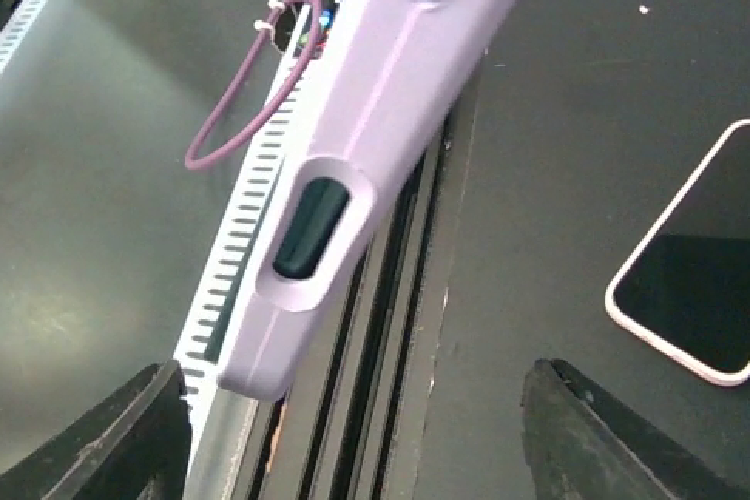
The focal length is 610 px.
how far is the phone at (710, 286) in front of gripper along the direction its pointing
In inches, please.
8 in
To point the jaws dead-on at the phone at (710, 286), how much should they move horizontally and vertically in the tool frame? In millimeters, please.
188 mm to the right, 114 mm down
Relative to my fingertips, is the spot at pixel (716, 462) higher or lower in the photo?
lower
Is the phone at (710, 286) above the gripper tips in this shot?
yes
